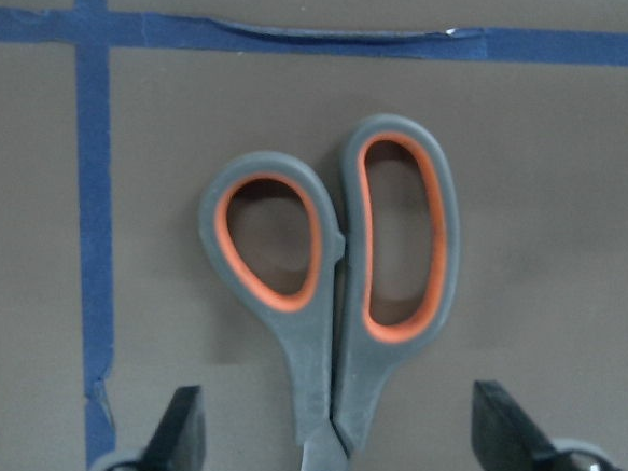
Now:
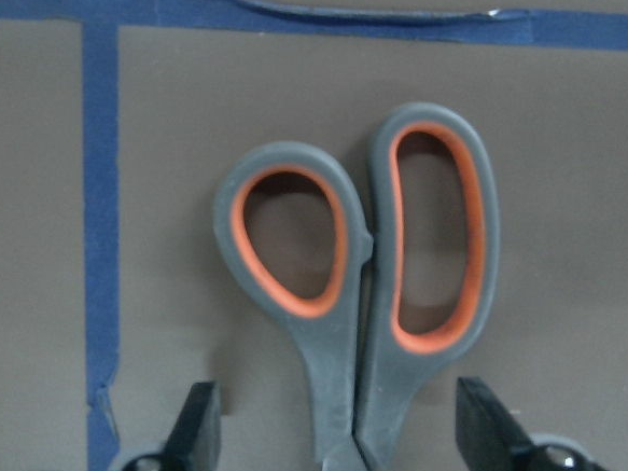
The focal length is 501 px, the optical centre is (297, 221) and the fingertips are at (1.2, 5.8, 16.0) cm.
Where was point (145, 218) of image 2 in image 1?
[136, 223]
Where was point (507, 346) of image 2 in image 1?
[470, 335]
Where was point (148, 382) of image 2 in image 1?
[141, 374]
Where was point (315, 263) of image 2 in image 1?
[293, 261]
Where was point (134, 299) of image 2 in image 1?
[127, 297]
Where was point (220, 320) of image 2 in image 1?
[206, 315]
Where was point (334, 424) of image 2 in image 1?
[313, 409]
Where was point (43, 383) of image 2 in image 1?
[43, 377]
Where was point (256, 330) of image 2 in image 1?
[240, 323]
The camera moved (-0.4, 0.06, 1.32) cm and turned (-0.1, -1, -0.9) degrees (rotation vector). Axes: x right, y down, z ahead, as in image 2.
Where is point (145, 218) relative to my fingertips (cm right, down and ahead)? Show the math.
In image 1: (136, 223)
Lens distortion: small
Corrected for the turn = (136, 223) rotated by (0.1, 1, 0.9) degrees = (146, 220)
Disparity in y = 220 - 218 = 2 px, too small to triangulate
Estimated depth ~ 14.2 cm
Right of the camera = (x - centre x) * depth / focal length = (145 - 297) * 14.2 / 501 = -4.3 cm
Down from the camera = (y - centre y) * depth / focal length = (218 - 221) * 14.2 / 501 = -0.1 cm
From the fingertips = (right, down, depth) - fingertips = (-4.3, -0.1, 14.2) - (1.2, 5.8, 16.0) = (-5.5, -5.9, -1.8) cm
Between the fingers? no
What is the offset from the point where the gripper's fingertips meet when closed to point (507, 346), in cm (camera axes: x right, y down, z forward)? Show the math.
In image 1: (470, 335)
Lens distortion: small
Corrected for the turn = (470, 335) rotated by (0.1, 1, 0.9) degrees = (478, 338)
Disparity in x = 478 - 507 = -29 px
Pixels from centre = 478 - 297 = 181 px
Depth = (focal length * move right - pixels from centre * move ahead) / disparity = (501 * (-0.4) - 181 * 1.32) / (-29) = (-200.4 - 238.92) / (-29) = -439.32 / (-29) = 15.1 cm
Right of the camera = (x - centre x) * depth / focal length = (507 - 297) * 15.1 / 501 = 6.3 cm
Down from the camera = (y - centre y) * depth / focal length = (346 - 221) * 15.1 / 501 = 3.8 cm
From the fingertips = (right, down, depth) - fingertips = (6.3, 3.8, 15.1) - (1.2, 5.8, 16.0) = (5.1, -2.0, -0.9) cm
Between the fingers? no
